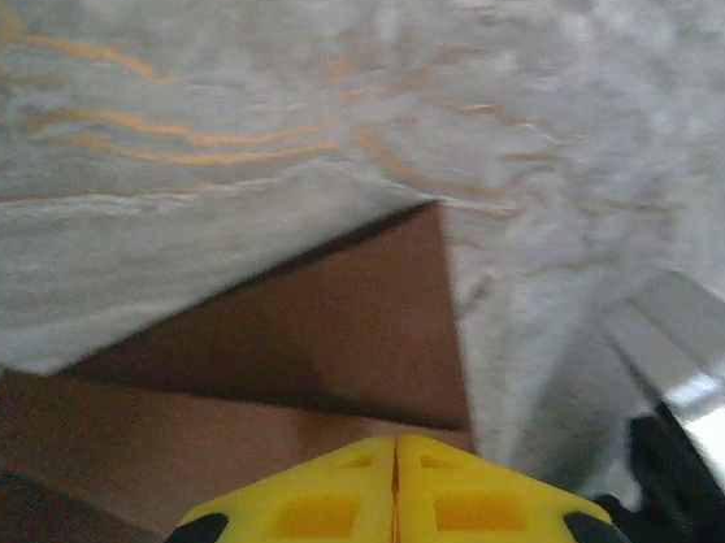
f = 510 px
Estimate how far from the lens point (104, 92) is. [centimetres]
about 6.8 centimeters

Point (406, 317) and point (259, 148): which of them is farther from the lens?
point (406, 317)

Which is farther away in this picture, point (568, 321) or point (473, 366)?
point (568, 321)

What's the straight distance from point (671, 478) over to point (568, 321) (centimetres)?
about 5.3 centimeters

